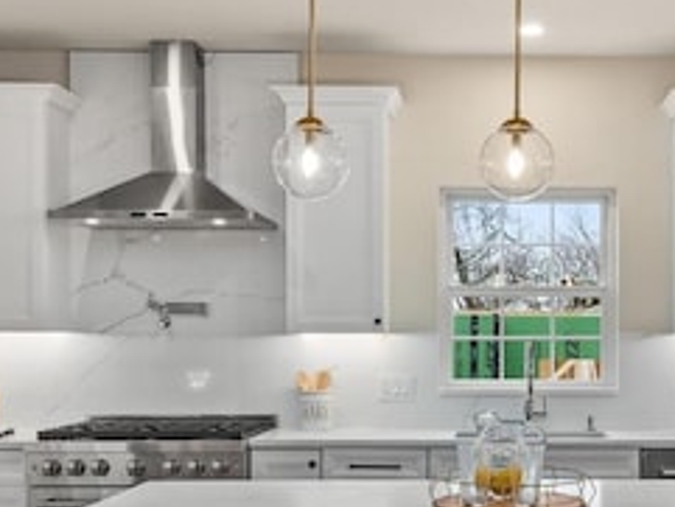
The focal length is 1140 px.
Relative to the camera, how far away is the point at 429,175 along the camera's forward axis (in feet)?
18.2

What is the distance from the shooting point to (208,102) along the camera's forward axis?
224 inches

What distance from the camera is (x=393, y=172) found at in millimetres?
5569

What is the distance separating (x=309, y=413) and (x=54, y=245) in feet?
4.63

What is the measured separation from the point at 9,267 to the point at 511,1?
255 centimetres

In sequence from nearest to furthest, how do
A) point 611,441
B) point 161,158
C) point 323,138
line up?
point 323,138, point 611,441, point 161,158

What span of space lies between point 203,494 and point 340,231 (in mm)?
2308

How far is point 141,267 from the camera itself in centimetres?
573

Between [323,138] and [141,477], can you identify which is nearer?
[323,138]

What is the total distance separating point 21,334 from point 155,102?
1.31m

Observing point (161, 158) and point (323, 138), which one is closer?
point (323, 138)

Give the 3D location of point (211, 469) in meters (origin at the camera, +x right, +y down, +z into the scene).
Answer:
(-0.53, 0.92, 4.90)

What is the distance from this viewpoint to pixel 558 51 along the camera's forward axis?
5.40m

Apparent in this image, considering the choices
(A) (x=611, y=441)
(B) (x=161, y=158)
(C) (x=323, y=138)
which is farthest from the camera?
(B) (x=161, y=158)

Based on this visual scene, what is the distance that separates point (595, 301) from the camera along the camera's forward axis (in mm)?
5451

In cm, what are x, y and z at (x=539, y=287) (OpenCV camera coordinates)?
(97, 16, 546)

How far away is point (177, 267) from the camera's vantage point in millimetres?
5710

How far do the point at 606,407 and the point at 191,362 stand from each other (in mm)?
2019

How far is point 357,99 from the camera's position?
17.4 ft

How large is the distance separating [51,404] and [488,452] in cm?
350

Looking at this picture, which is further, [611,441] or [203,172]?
[203,172]

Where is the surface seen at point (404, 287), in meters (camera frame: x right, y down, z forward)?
(0.33, 0.16, 5.51)

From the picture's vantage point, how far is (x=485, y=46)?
17.6 ft
